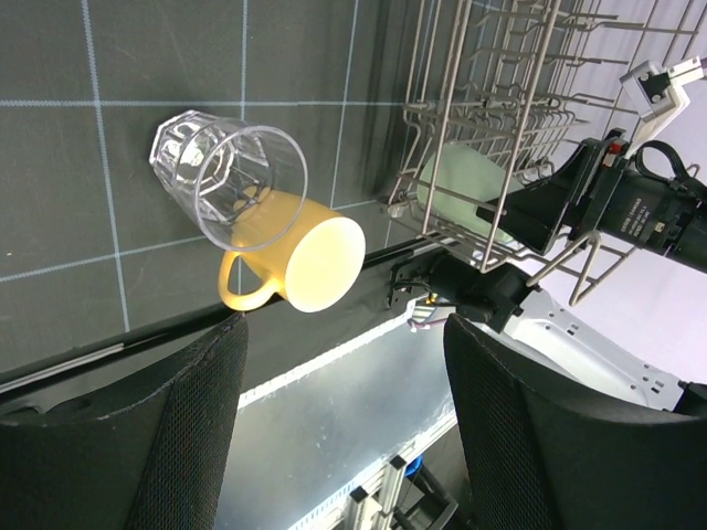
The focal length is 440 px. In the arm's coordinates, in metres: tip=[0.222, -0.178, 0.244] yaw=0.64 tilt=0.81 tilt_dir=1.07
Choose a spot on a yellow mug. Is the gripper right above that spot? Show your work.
Yellow mug: at (310, 265)
Going straight down, the gripper lands at: (108, 159)
Offset right in the picture ~ 0.089 m
Offset up in the picture ~ -0.076 m
Picture right, in the arm's axes = (cos(yaw), sin(yaw)) = (cos(0.64), sin(0.64)) = (0.802, 0.597)
Picture up, in the arm's axes = (-sin(yaw), cos(yaw)) = (-0.597, 0.802)
Move = offset right * picture right + offset up * picture up = 0.089 * (0.802, 0.597) + (-0.076) * (-0.597, 0.802) = (0.117, -0.008) m
Target = tip + move = (0.222, -0.178) + (0.117, -0.008) = (0.339, -0.186) m
Distance to move = sqrt(0.117**2 + (-0.008)**2) = 0.117 m
Lined up (within 0.02 m)? 0.117 >= 0.02, so no
